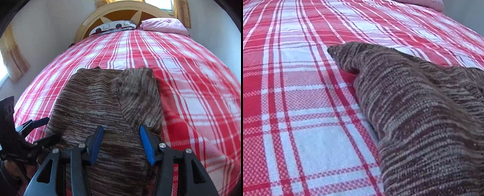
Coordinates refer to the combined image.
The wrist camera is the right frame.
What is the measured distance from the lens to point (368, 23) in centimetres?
46.0

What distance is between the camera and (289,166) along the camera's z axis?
123 mm

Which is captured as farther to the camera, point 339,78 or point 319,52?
point 319,52

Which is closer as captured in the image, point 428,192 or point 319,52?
point 428,192

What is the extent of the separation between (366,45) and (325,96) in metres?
0.06

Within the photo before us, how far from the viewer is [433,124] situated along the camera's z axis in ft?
0.35

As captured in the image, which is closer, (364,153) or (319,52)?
(364,153)

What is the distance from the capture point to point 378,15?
0.55 meters

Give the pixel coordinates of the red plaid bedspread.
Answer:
[266, 122]

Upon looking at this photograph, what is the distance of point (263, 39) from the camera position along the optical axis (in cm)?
30.0

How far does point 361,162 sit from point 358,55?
10.2 cm

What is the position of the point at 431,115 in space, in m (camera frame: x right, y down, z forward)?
(0.039, 0.009, 0.109)

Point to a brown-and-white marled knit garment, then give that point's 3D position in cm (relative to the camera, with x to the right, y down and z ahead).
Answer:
(445, 139), at (4.4, 2.1, 9.8)

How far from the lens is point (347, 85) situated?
213mm

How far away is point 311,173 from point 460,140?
0.10 m

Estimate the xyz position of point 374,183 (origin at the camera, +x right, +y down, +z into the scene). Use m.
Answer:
(0.007, 0.057, 0.123)

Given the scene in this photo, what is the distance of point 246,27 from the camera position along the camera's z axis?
38.7 cm

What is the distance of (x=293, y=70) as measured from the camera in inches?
8.84

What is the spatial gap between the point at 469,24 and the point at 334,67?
2.15 meters
